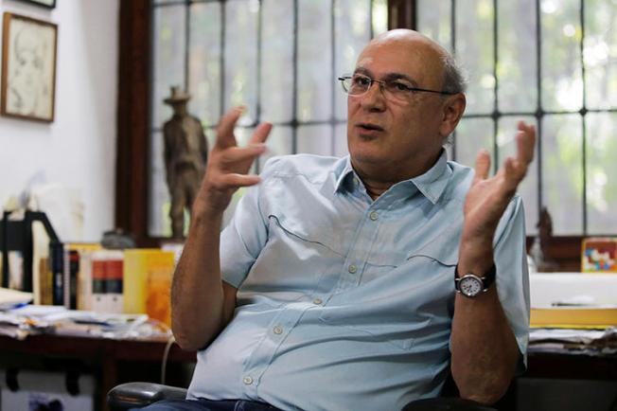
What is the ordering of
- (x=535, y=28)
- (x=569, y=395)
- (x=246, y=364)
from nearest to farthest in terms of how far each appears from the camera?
(x=246, y=364), (x=569, y=395), (x=535, y=28)

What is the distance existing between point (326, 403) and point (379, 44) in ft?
2.36

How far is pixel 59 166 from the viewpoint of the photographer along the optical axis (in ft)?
10.9

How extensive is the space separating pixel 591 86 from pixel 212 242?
181 centimetres

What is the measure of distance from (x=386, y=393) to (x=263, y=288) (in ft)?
1.10

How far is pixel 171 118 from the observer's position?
3.41 meters

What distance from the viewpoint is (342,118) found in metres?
3.33

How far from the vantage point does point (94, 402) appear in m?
2.45

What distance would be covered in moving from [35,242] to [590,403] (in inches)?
67.3

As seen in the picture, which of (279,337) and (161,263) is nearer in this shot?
(279,337)

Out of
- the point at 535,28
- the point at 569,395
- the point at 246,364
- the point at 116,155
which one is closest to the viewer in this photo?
the point at 246,364

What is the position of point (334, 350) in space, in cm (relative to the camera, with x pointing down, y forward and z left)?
(27, 170, -5)

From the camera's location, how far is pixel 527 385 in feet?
8.39

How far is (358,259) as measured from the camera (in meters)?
1.77

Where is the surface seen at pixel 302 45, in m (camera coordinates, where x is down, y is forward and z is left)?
(-0.60, 3.40, 0.02)

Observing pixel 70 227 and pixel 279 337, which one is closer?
pixel 279 337

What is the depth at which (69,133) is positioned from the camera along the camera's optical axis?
3.38 meters

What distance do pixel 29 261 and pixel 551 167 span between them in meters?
1.72

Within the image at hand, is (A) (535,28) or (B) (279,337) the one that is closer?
(B) (279,337)

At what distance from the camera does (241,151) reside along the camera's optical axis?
57.3 inches

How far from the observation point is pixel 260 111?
3447 mm

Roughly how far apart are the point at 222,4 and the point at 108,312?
1455 millimetres

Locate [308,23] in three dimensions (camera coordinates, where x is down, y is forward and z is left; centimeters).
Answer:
(-69, 339, 0)
